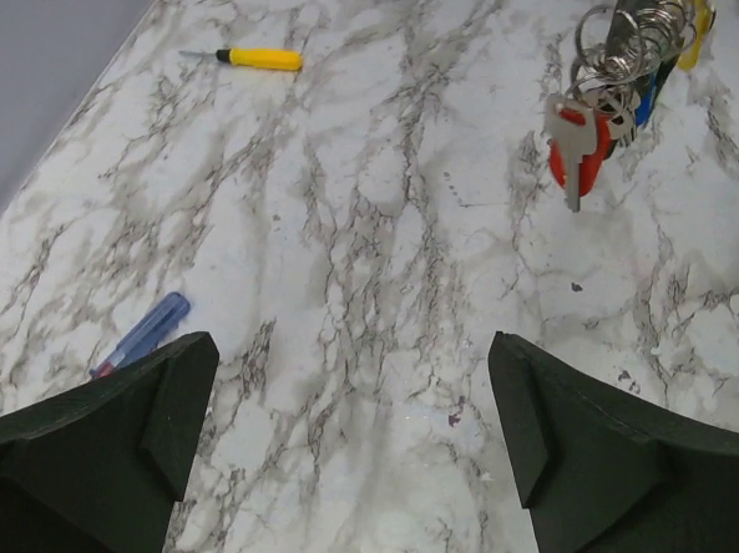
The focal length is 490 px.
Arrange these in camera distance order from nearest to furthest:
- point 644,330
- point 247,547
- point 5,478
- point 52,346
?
point 5,478, point 247,547, point 644,330, point 52,346

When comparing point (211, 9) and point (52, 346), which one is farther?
point (211, 9)

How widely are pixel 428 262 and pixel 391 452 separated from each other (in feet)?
0.535

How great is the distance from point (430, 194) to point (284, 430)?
24.6 cm

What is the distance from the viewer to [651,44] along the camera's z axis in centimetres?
20.9

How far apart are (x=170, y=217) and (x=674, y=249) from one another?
463 millimetres

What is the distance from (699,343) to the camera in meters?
0.376

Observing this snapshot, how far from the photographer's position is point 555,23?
0.544 meters

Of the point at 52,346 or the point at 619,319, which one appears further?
the point at 52,346

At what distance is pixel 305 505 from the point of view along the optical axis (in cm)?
35.5

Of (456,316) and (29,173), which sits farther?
(29,173)

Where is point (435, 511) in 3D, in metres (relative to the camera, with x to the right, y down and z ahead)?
(0.047, 0.168, 0.344)

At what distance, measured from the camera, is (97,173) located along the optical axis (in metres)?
0.516

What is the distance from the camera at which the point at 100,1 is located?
571 millimetres

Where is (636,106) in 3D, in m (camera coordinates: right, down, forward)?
(0.118, -0.075, 0.215)

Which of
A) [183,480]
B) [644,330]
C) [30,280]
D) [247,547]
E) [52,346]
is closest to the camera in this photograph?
[183,480]

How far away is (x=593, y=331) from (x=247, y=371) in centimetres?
28.4

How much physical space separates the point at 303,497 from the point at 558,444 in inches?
11.82

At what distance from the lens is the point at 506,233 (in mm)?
435

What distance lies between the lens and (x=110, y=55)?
599mm

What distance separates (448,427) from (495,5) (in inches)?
18.93

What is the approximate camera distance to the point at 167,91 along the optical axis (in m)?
0.559

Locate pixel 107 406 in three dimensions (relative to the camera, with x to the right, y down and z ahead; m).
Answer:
(-0.050, 0.025, 0.093)
